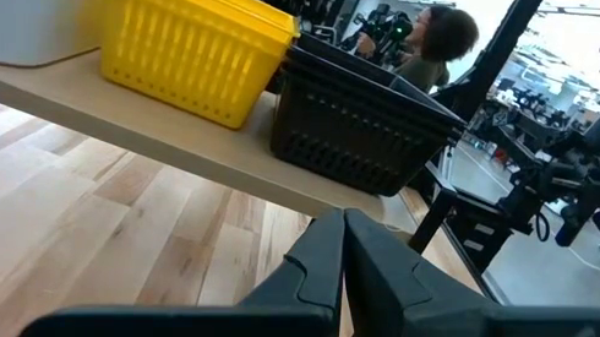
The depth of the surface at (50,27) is 223 millimeters.
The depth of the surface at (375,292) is 73 millimeters.
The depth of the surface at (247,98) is 254 millimeters.
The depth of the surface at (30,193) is 355 millimeters.
